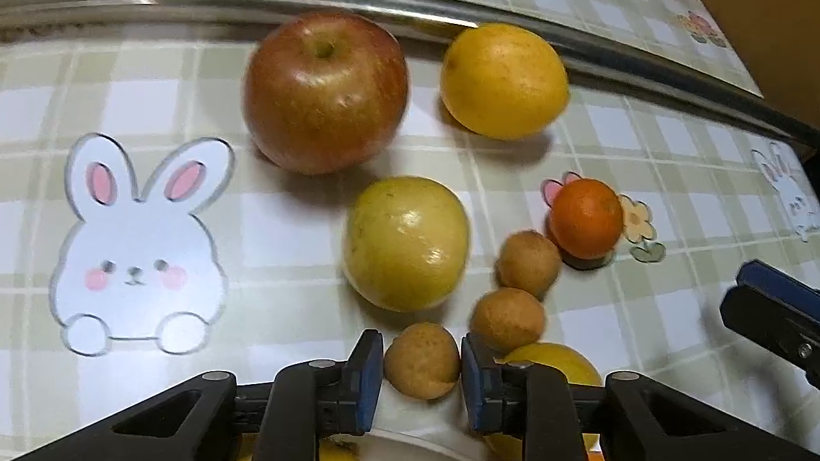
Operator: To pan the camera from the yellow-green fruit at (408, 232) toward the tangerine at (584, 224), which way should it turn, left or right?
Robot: right
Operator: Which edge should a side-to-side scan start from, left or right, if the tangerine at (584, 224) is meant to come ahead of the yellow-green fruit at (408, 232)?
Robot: right
